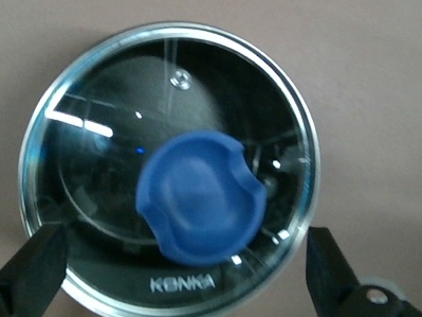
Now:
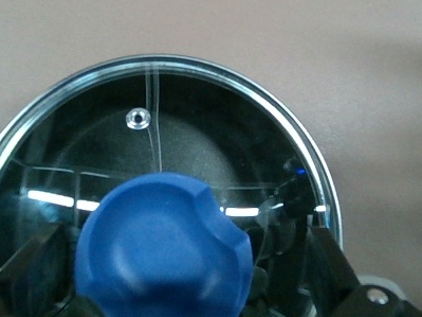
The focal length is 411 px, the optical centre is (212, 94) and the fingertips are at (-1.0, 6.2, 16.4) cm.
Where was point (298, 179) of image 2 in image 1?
[286, 142]
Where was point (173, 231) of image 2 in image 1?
[209, 176]
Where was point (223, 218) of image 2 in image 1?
[247, 171]
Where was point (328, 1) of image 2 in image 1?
out of view
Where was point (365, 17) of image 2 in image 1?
[358, 8]
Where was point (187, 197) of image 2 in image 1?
[224, 152]
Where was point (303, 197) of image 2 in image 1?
[287, 156]
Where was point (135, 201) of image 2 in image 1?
[185, 150]
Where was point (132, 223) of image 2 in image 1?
[180, 165]
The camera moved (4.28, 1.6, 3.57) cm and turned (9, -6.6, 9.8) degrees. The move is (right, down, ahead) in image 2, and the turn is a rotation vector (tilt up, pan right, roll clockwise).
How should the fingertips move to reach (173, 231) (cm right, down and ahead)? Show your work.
Same point in image 1: (209, 176)
Lens distortion: small
Corrected for the turn = (209, 176) rotated by (-9, 6.6, -9.8) degrees = (278, 242)
Parallax in x = 278 - 173 = 105 px
Pixels from centre = 278 - 212 = 66 px
Depth = (focal length × move right - pixels from centre × move ahead) / parallax = (411 × 4.28 - 66 × 3.57) / 105 = (1759.08 - 235.62) / 105 = 1523.46 / 105 = 14.5 cm
Right of the camera = (x - centre x) × depth / focal length = (173 - 212) × 14.5 / 411 = -1.4 cm
Down from the camera = (y - centre y) × depth / focal length = (231 - 94) × 14.5 / 411 = 4.8 cm
Offset = (right, down, depth) - fingertips = (-1.4, 4.8, 14.5) - (-1.0, 6.2, 16.4) = (-0.4, -1.4, -1.9) cm
If I closed now, would that point be between the fingertips? maybe
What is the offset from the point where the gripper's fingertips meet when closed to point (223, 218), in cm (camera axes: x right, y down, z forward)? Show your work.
Same point in image 1: (247, 171)
Lens distortion: small
Corrected for the turn = (247, 171) rotated by (-9, 6.6, -9.8) degrees = (317, 230)
Parallax in x = 317 - 223 = 94 px
Pixels from centre = 317 - 212 = 105 px
Depth = (focal length × move right - pixels from centre × move ahead) / parallax = (411 × 4.28 - 105 × 3.57) / 94 = (1759.08 - 374.85) / 94 = 1384.23 / 94 = 14.7 cm
Right of the camera = (x - centre x) × depth / focal length = (223 - 212) × 14.7 / 411 = 0.4 cm
Down from the camera = (y - centre y) × depth / focal length = (218 - 94) × 14.7 / 411 = 4.4 cm
Offset = (right, down, depth) - fingertips = (0.4, 4.4, 14.7) - (-1.0, 6.2, 16.4) = (1.4, -1.8, -1.7) cm
If I closed now, would that point be between the fingertips? no
